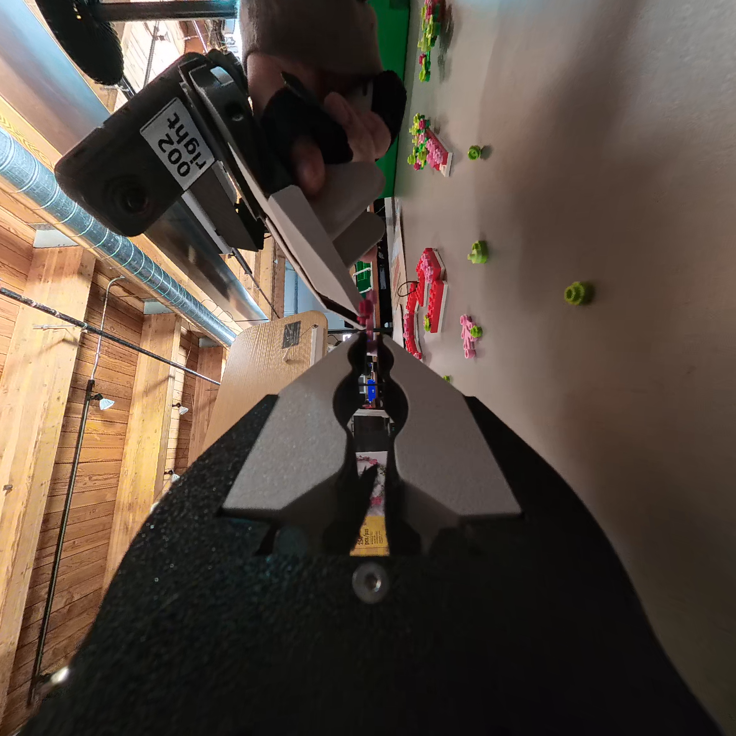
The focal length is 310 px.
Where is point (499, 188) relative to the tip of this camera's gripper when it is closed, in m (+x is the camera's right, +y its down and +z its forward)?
(0.067, -0.077, 0.006)

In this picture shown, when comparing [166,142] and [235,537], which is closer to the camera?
[235,537]

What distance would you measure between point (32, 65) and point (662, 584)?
295.0cm

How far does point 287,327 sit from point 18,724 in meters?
3.831

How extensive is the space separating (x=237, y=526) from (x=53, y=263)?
3521 mm

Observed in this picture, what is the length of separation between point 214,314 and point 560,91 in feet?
15.124

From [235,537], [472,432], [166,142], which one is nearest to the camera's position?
[235,537]

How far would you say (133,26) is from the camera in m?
3.627

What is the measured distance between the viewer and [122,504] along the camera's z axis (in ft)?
10.291

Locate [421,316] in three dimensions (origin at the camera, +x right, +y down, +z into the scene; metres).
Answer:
(0.066, -0.063, 0.379)

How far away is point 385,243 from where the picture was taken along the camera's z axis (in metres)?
2.186

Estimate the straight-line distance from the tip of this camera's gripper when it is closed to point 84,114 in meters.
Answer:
2.909

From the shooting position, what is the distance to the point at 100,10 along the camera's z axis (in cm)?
118.0

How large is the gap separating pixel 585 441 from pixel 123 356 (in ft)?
13.787

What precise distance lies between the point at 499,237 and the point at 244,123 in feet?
0.426

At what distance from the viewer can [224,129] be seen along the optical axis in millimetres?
140

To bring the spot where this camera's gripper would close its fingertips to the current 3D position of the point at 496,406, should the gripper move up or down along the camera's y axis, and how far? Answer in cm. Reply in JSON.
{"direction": "down", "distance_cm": 3.7}

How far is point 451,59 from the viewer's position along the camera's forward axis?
226 millimetres

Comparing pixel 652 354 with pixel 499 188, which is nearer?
pixel 652 354

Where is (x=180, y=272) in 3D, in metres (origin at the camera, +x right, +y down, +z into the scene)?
(-2.112, -1.079, 3.483)

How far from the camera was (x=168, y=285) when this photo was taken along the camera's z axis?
2879 mm

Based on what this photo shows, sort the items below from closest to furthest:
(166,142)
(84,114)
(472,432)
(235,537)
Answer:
(235,537), (472,432), (166,142), (84,114)

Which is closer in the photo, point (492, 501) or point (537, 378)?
point (492, 501)

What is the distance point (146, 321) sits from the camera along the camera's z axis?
3667 mm

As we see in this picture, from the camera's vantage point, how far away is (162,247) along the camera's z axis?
3.118 meters

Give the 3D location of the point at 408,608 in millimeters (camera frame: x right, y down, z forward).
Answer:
(6, 36, 47)

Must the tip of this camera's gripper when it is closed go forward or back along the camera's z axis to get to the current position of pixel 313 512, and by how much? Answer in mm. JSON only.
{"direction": "back", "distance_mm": 85}
